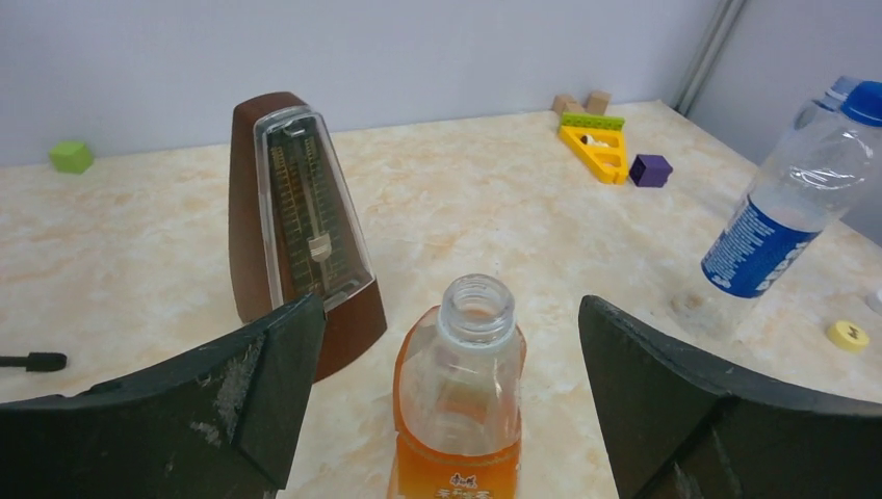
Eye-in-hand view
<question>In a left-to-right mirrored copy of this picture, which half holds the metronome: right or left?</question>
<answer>Right.</answer>
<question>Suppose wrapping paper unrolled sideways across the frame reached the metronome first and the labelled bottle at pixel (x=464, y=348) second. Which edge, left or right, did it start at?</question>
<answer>Left.</answer>
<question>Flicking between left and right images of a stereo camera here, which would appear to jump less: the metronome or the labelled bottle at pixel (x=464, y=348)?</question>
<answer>The metronome.</answer>
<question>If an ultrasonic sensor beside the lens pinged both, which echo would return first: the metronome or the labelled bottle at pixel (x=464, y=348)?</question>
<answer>The labelled bottle.</answer>
